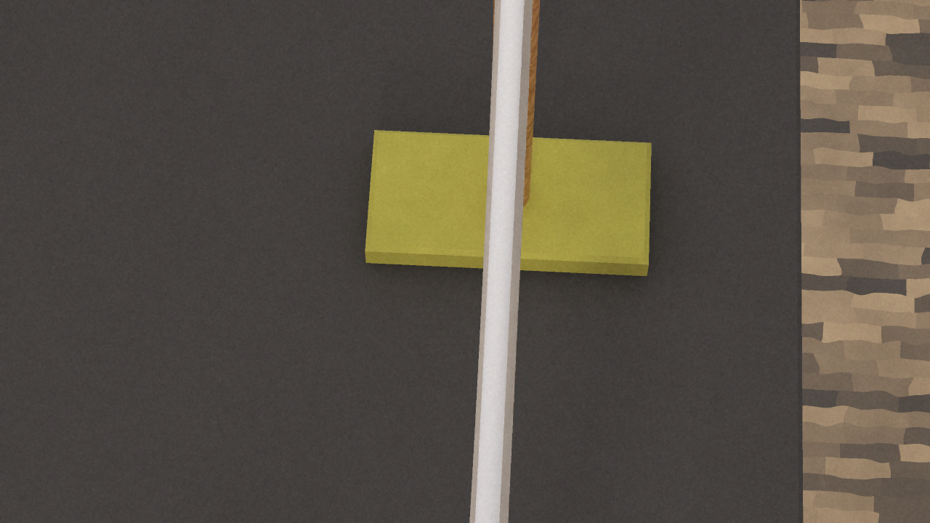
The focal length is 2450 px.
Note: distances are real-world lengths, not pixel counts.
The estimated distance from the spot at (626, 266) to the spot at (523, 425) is 8 cm.
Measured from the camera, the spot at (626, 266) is 99 cm away.
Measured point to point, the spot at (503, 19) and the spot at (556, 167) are 33 cm apart.
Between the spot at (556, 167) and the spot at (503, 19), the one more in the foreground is the spot at (503, 19).
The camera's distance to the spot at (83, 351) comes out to 98 cm.
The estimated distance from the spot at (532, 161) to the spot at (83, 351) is 20 cm.
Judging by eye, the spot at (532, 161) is 100 cm from the camera.
